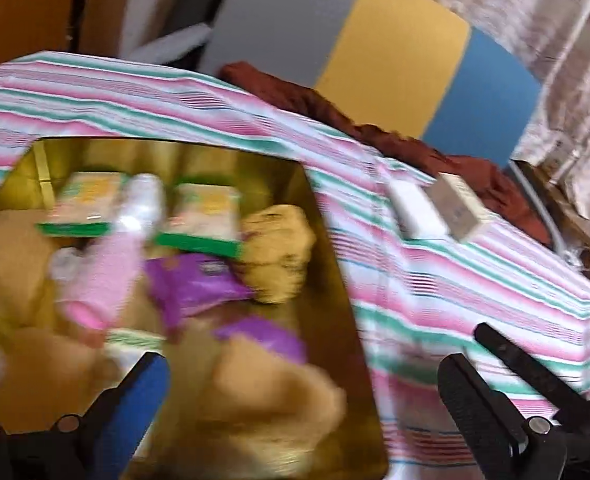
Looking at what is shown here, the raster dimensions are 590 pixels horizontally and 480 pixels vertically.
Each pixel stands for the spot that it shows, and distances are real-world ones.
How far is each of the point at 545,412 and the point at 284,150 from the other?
1.518 ft

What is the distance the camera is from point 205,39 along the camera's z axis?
0.817 meters

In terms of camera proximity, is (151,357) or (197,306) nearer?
(151,357)

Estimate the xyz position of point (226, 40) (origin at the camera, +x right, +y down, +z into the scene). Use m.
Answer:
(-0.214, -0.620, 0.845)

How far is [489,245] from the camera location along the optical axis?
45.8 centimetres

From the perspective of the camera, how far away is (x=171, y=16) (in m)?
0.856

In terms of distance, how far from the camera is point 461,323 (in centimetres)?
30.9

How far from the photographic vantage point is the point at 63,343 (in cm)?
13.6

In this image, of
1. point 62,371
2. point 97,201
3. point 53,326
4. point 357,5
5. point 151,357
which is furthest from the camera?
point 357,5

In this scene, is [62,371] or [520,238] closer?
[62,371]

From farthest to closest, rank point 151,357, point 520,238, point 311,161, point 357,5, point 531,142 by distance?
point 531,142 > point 357,5 > point 520,238 > point 311,161 > point 151,357

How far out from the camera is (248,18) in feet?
2.644

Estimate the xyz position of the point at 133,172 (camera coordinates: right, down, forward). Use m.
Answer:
(-0.156, -0.067, 0.280)

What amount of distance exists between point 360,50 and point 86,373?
1.002m

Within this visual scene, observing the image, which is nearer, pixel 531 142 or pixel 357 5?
pixel 357 5

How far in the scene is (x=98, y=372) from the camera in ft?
0.448

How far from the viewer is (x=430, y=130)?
37.83 inches

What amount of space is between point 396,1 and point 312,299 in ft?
3.183

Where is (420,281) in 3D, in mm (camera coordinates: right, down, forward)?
(139, 45, 335)

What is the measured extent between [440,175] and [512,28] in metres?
1.060

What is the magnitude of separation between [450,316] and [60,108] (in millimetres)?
561

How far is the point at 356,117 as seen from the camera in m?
0.960

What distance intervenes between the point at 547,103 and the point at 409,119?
72.2 cm
